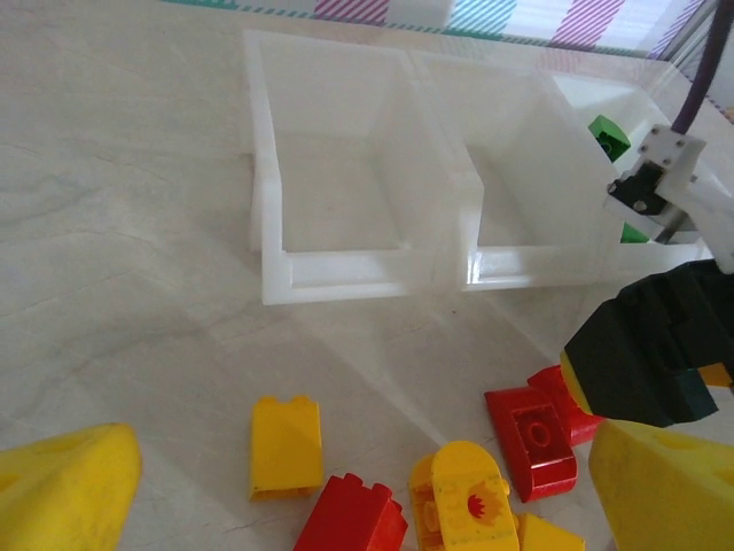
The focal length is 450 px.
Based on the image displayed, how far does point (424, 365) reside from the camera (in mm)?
284

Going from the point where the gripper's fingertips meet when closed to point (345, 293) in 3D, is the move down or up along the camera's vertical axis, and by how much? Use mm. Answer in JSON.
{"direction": "up", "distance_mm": 26}

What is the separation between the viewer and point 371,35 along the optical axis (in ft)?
1.654

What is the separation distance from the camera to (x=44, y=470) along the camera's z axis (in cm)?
7.0

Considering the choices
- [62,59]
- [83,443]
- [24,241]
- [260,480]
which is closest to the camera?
[83,443]

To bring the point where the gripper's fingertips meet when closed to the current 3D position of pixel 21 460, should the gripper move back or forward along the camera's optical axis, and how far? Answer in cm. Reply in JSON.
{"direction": "back", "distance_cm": 2.0}

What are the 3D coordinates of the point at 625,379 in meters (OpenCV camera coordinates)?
(0.121, 0.047, 0.203)

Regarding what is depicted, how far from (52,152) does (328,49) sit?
19.8cm

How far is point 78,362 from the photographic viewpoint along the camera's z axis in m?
0.231

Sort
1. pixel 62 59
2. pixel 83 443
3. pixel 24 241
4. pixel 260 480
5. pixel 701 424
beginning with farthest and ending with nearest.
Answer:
pixel 62 59, pixel 701 424, pixel 24 241, pixel 260 480, pixel 83 443

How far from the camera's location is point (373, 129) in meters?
0.376

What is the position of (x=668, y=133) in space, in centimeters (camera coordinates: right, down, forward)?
(15.0, -7.0, 21.7)

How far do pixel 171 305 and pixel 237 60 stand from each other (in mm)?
257

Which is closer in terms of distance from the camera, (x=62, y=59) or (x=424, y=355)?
(x=424, y=355)

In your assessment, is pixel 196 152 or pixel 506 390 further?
pixel 196 152

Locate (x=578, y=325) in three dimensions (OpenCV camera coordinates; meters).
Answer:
(0.165, 0.037, 0.338)

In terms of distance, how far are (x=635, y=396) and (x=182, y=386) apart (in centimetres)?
22.1

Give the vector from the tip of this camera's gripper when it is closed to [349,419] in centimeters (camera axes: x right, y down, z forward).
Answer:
(-0.7, 4.5, 16.0)

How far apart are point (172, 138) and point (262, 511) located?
26.2cm

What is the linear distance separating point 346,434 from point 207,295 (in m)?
0.116

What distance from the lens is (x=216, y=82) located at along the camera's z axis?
14.99 inches

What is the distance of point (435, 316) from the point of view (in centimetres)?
30.7

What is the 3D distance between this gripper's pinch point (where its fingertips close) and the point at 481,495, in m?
0.154

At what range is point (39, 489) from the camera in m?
0.066

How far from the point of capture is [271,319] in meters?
0.273

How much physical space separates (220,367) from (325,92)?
0.216 meters

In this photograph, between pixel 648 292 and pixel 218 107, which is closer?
pixel 648 292
